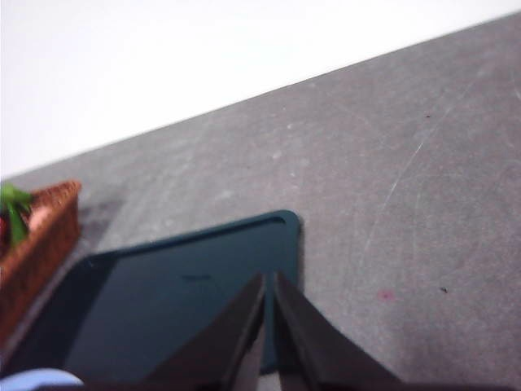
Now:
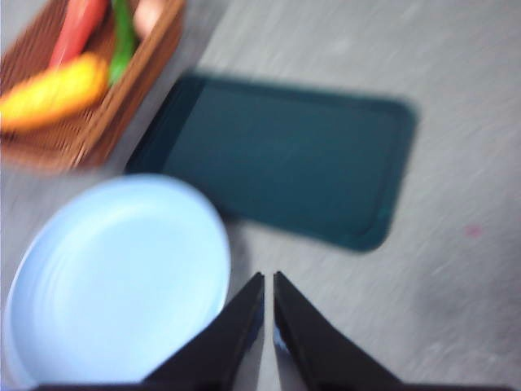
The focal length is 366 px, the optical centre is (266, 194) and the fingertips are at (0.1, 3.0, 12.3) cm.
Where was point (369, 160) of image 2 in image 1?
[263, 267]
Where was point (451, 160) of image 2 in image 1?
[339, 243]
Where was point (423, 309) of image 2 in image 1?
out of view
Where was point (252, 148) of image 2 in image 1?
[144, 299]
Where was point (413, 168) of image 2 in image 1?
[306, 263]
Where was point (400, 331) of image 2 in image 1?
out of view
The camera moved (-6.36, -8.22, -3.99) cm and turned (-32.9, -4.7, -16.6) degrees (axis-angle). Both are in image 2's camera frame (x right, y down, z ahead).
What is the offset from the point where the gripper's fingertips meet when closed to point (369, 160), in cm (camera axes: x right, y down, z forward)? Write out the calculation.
Match in image 1: (263, 267)
Lens distortion: small
Without the rotation = (263, 267) rotated by (32.9, 4.7, 16.6) degrees = (305, 52)
Shift in y = 52 - 160 = -108 px
Pixels from centre = 52 - 194 = -142 px
Depth = (focal length * move down - pixels from centre * move ahead) / shift = (366 * (-8.22) - (-142) * (-3.99)) / (-108) = (-3008.52 - 566.58) / (-108) = -3575.1 / (-108) = 33.1 cm
Right of the camera = (x - centre x) * depth / focal length = (369 - 266) * 33.1 / 366 = 9.3 cm
Down from the camera = (y - centre y) * depth / focal length = (160 - 194) * 33.1 / 366 = -3.1 cm
Offset = (right, down, depth) - fingertips = (9.3, -3.1, 33.1) - (0.1, 3.0, 12.3) = (9.2, -6.1, 20.8) cm
Between the fingers? no
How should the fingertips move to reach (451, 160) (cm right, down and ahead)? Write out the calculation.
Match in image 1: (339, 243)
Lens distortion: small
Without the rotation = (339, 243) rotated by (32.9, 4.7, 16.6) degrees = (392, 50)
Shift in y = 50 - 160 = -110 px
Pixels from centre = 50 - 194 = -144 px
Depth = (focal length * move down - pixels from centre * move ahead) / shift = (366 * (-8.22) - (-144) * (-3.99)) / (-110) = (-3008.52 - 574.56) / (-110) = -3583.08 / (-110) = 32.6 cm
Right of the camera: about 16.2 cm
Down from the camera: about -3.0 cm
Offset = (right, down, depth) - fingertips = (16.2, -3.0, 32.6) - (0.1, 3.0, 12.3) = (16.1, -6.0, 20.3) cm
Between the fingers? no
